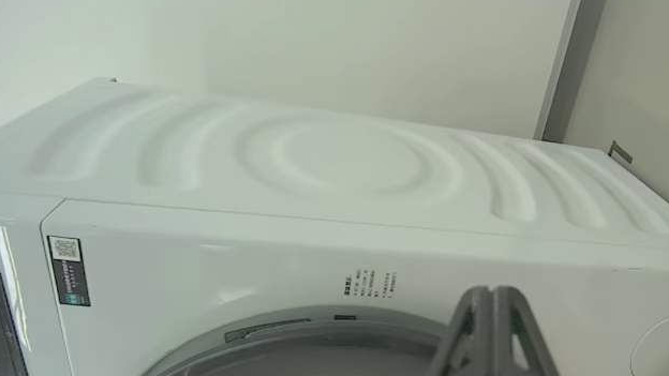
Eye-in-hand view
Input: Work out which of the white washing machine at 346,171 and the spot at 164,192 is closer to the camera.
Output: the spot at 164,192
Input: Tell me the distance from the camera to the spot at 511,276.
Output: roughly 48.6 cm
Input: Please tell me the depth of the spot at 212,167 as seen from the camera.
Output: roughly 60.7 cm
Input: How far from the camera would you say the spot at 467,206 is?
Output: roughly 58.7 cm
